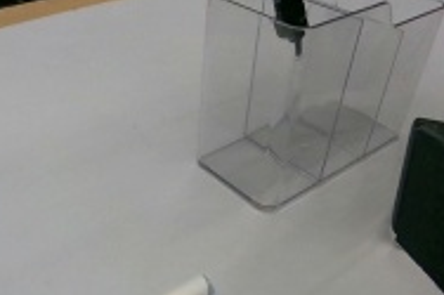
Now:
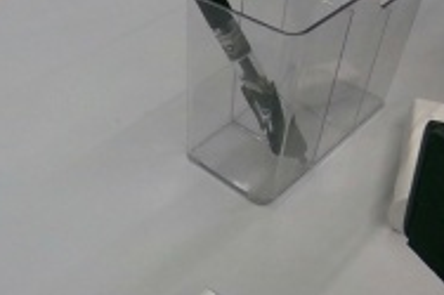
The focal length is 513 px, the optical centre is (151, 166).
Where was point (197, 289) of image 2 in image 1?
[189, 275]
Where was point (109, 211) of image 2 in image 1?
[114, 201]
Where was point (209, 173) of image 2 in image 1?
[216, 179]
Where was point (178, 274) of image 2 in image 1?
[172, 263]
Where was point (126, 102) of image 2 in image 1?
[145, 112]
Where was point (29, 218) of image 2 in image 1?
[36, 199]
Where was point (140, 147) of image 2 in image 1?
[153, 150]
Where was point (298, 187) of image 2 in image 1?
[303, 200]
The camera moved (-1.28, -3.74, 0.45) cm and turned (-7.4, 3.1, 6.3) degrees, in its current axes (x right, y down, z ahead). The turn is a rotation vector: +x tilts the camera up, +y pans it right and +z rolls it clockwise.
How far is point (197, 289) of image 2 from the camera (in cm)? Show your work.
Same point in image 1: (189, 275)
Lens distortion: small
With the camera's turn undone = (189, 275) rotated by (7.4, -3.1, -6.3) degrees = (169, 204)
Parallax in y = 204 − 289 = -85 px
Pixels from centre = 204 − 166 = 38 px
Depth = (focal length × move down − pixels from centre × move ahead) / parallax = (513 × (-3.74) − 38 × 0.45) / (-85) = (-1918.62 − 17.1) / (-85) = -1935.72 / (-85) = 22.8 cm
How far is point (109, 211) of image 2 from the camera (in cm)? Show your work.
Same point in image 1: (114, 201)
Lens distortion: small
With the camera's turn undone = (114, 201) rotated by (7.4, -3.1, -6.3) degrees = (86, 140)
Parallax in y = 140 − 211 = -71 px
Pixels from centre = 140 − 166 = -26 px
Depth = (focal length × move down − pixels from centre × move ahead) / parallax = (513 × (-3.74) − (-26) × 0.45) / (-71) = (-1918.62 − (-11.7)) / (-71) = -1906.92 / (-71) = 26.9 cm
